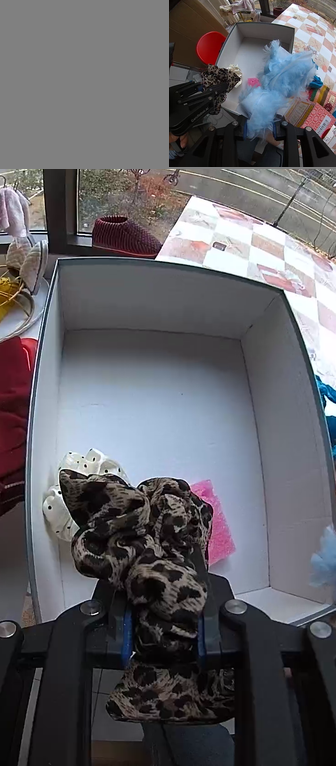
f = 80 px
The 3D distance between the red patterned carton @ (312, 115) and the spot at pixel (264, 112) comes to 10 centimeters.
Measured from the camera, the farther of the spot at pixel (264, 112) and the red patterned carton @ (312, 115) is the red patterned carton @ (312, 115).
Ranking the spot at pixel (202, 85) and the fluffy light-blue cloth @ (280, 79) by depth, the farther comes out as the spot at pixel (202, 85).
